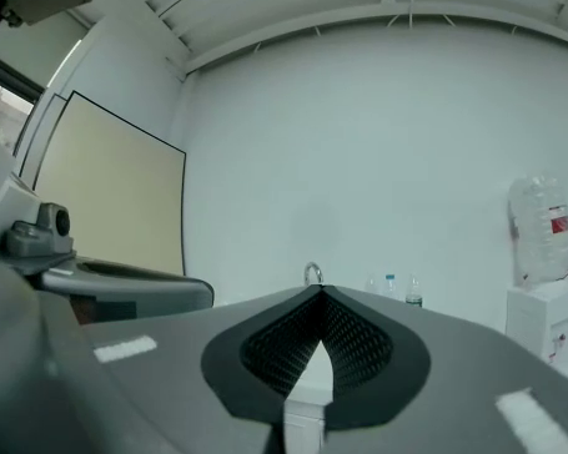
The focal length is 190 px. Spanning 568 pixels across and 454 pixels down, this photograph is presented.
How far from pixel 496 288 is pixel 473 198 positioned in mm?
429

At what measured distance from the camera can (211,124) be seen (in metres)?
1.309

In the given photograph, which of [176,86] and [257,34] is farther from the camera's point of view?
[176,86]

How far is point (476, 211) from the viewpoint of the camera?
56.1 centimetres

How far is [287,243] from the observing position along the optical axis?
3.072 ft

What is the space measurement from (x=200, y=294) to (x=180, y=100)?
207.1cm

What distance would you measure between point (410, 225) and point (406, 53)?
113.0 centimetres

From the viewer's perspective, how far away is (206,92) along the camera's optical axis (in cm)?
142.1

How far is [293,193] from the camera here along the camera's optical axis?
947 millimetres

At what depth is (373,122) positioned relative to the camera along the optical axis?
0.793 metres

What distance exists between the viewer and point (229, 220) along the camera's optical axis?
3.645ft

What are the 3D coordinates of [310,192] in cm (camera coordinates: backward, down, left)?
(-90.9, -16.8, -12.6)

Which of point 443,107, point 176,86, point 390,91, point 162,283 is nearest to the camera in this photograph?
point 162,283

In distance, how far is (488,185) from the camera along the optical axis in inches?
20.88

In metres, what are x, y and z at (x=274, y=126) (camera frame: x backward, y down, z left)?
(-1.053, -0.599, 0.080)

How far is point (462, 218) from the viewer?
1.937 feet

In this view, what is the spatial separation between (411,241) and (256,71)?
1591mm

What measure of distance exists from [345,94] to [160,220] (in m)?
1.358

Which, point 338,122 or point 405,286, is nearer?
point 405,286

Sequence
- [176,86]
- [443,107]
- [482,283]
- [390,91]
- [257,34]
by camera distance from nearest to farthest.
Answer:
[482,283] < [443,107] < [390,91] < [257,34] < [176,86]

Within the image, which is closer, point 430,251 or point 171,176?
point 430,251

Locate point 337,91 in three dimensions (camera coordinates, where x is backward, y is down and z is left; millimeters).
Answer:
(-898, -791, -284)

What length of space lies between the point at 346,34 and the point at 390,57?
466 millimetres
